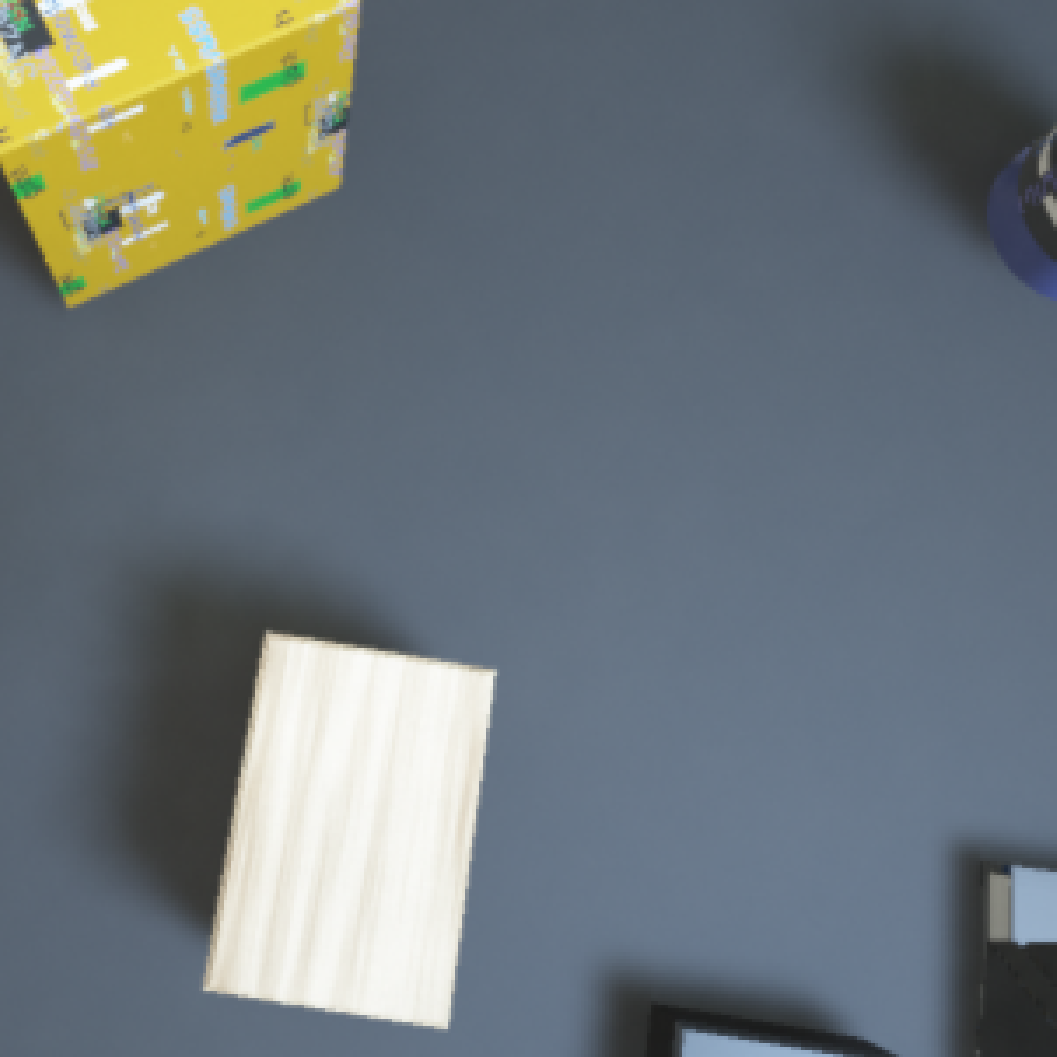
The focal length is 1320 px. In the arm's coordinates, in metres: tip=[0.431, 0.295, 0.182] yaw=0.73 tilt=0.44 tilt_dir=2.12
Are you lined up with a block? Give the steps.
Block: at (351, 831)
Where the gripper would land: (325, 857)
Offset right in the picture ~ 0.005 m
Offset up in the picture ~ 0.005 m
Picture right, in the arm's axes = (cos(yaw), sin(yaw)) = (cos(0.73), sin(0.73)) = (0.745, 0.667)
Picture up, in the arm's axes = (-sin(yaw), cos(yaw)) = (-0.667, 0.745)
Move = offset right * picture right + offset up * picture up = 0.005 * (0.745, 0.667) + 0.005 * (-0.667, 0.745) = (0.000, 0.007) m
New position = tip + move = (0.431, 0.295) + (0.000, 0.007) = (0.431, 0.302) m
Distance to move = sqrt(0.000**2 + 0.007**2) = 0.007 m
Lined up (within 0.02 m)? 0.007 < 0.02, so yes
